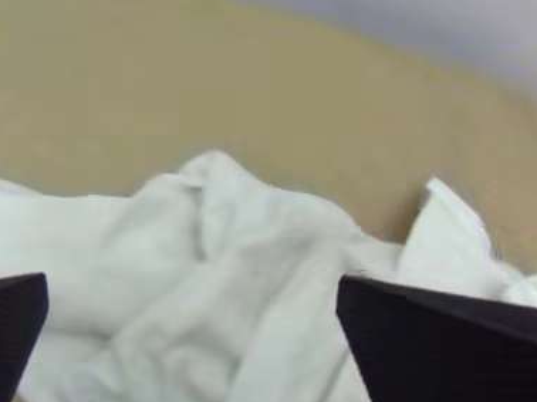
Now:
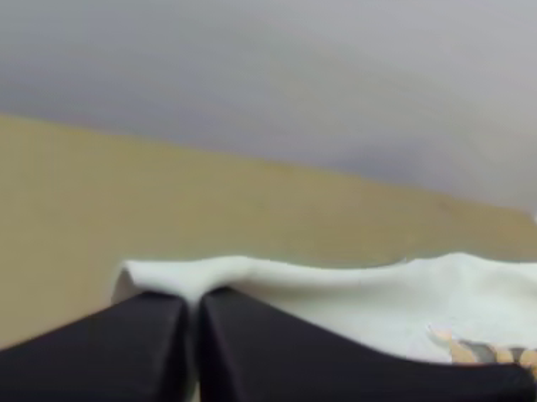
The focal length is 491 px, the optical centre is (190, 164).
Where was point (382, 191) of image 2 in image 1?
[450, 74]
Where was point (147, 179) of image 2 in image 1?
[206, 42]
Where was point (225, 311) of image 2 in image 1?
on the gripper
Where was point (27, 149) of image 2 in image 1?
[70, 5]
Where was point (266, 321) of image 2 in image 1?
on the gripper
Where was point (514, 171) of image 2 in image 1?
out of view
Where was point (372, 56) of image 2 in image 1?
out of view
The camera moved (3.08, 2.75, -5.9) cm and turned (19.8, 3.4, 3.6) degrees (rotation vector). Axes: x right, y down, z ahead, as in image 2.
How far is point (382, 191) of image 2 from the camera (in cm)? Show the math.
Match in image 1: (450, 74)
Lens distortion: too large to triangulate
Depth by eye ≈ 66.2 cm
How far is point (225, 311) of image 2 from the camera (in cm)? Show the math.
Match in image 1: it moves with the camera, so can't triangulate
Depth by eye ≈ 7.7 cm
